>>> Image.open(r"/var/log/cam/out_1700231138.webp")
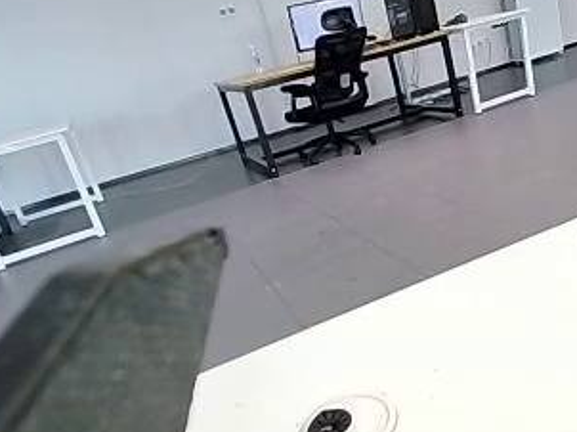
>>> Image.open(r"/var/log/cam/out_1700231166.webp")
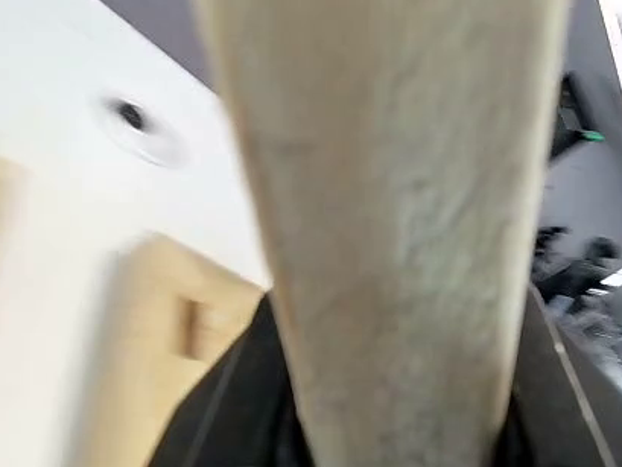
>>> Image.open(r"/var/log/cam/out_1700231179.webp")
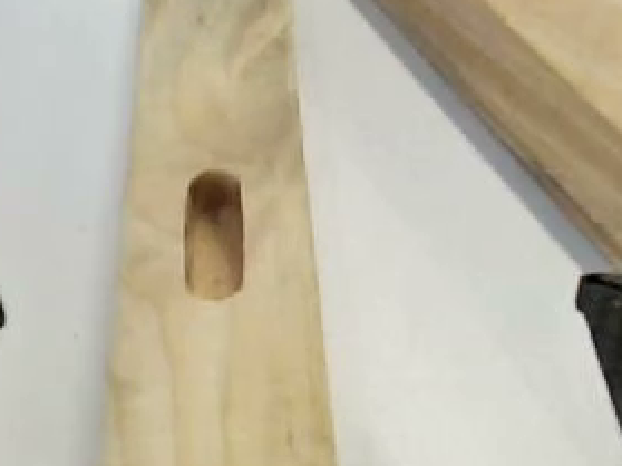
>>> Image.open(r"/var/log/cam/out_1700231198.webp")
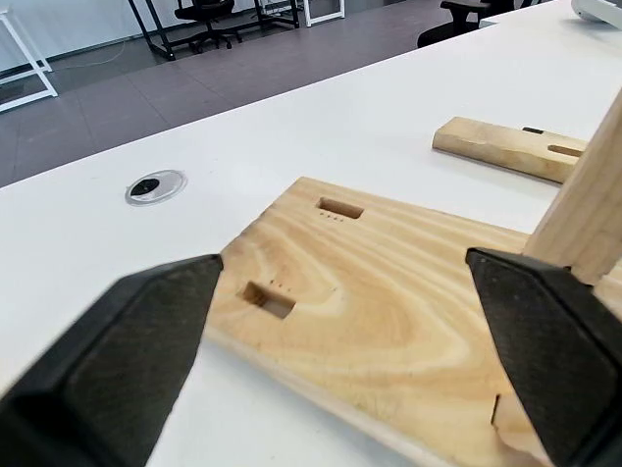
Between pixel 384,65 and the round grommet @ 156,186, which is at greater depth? pixel 384,65
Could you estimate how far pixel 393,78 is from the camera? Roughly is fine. 47 cm
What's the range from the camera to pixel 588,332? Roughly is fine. 5 cm
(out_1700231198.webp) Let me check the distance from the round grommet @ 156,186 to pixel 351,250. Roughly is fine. 24 cm
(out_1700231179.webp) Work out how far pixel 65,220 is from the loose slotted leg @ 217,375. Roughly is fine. 7 cm
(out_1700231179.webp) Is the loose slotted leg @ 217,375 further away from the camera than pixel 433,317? no
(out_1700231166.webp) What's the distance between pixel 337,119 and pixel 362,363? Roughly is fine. 3 cm
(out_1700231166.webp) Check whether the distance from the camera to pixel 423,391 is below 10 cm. yes
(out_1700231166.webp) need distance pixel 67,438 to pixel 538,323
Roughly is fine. 22 cm
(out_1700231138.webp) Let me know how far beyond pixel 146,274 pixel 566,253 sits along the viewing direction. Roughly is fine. 40 cm
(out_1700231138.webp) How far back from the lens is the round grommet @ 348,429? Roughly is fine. 35 cm
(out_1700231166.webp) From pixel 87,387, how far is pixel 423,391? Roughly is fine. 22 cm
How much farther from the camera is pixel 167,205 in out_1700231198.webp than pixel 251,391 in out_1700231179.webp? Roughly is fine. 18 cm
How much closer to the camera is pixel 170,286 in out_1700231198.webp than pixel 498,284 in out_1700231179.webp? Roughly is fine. 9 cm
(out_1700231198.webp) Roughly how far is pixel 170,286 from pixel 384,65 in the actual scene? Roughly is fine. 55 cm
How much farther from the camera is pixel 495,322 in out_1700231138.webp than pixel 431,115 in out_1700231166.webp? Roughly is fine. 37 cm
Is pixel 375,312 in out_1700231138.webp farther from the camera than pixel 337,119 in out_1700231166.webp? yes
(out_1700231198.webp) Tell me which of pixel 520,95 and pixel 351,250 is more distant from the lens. pixel 520,95
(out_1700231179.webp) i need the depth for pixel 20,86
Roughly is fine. 18 cm
